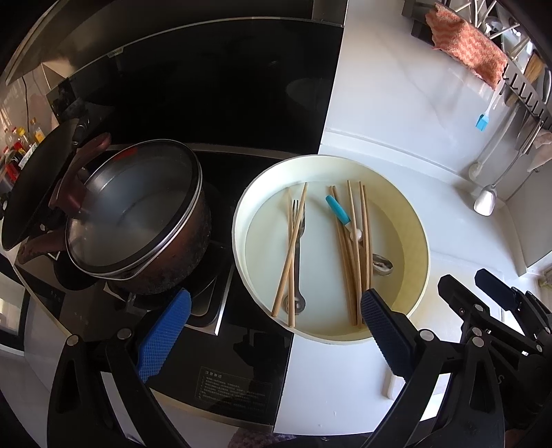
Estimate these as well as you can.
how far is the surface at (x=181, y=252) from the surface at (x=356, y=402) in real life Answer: ~31cm.
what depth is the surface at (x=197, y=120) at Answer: ~39cm.
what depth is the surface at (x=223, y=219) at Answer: ~30cm.
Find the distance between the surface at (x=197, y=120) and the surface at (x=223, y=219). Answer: ~25cm.
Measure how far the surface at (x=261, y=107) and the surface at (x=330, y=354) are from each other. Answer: ~43cm.
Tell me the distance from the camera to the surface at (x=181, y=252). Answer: ~20cm.
